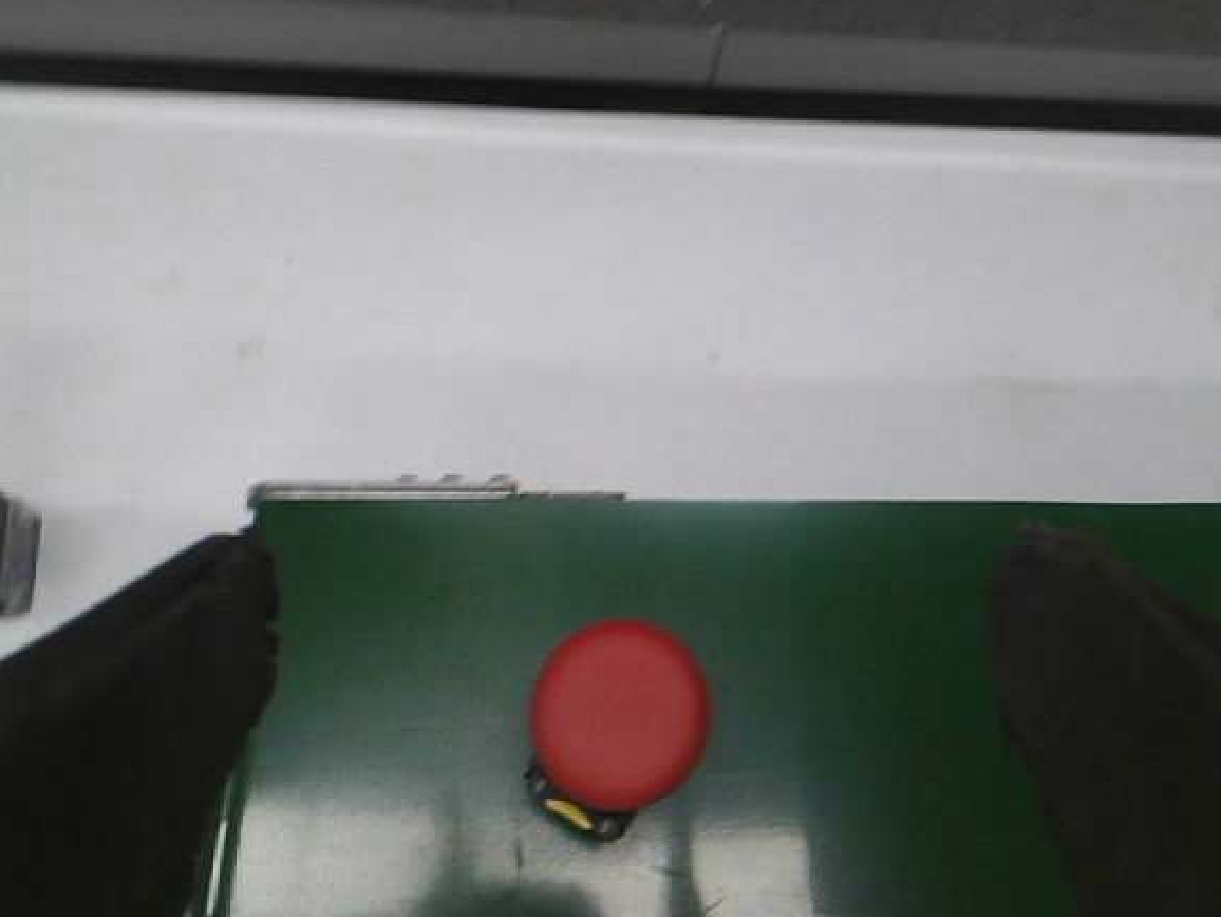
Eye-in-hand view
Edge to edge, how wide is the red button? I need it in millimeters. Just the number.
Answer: 41
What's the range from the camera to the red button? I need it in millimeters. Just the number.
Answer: 236
